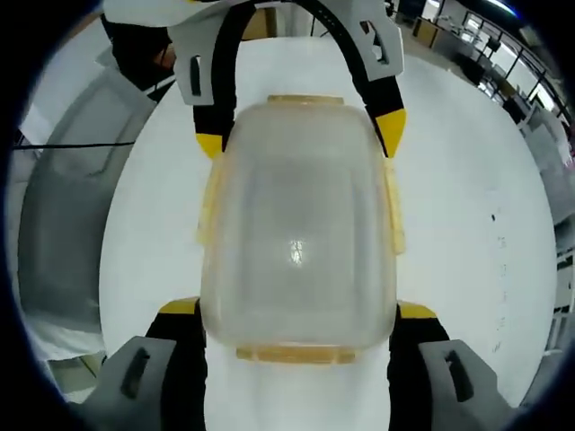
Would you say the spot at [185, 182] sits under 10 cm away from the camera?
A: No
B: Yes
A: No
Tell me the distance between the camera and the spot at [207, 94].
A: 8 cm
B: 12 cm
A: 8 cm
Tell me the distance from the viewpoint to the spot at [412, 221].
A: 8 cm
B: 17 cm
B: 17 cm
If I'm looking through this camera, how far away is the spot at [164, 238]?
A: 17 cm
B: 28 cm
A: 17 cm
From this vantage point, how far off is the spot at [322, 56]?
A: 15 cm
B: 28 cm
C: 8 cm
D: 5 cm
B: 28 cm
